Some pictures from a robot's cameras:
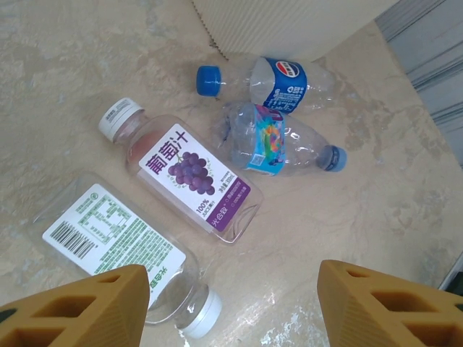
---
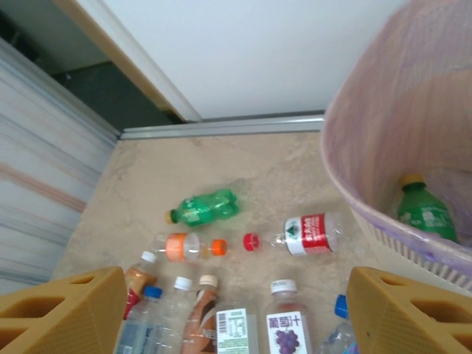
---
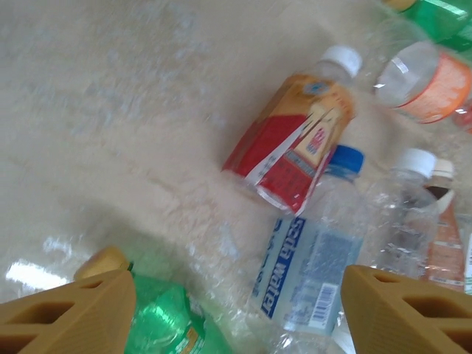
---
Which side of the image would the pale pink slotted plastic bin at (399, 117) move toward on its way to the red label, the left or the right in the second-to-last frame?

left

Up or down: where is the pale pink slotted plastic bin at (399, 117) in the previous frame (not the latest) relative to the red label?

up

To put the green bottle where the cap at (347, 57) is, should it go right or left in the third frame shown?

left

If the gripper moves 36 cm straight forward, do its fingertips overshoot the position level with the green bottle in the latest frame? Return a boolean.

true

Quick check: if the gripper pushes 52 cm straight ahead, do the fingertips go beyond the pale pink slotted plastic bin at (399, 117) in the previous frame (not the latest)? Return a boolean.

true

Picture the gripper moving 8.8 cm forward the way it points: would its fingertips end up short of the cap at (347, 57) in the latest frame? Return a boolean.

true

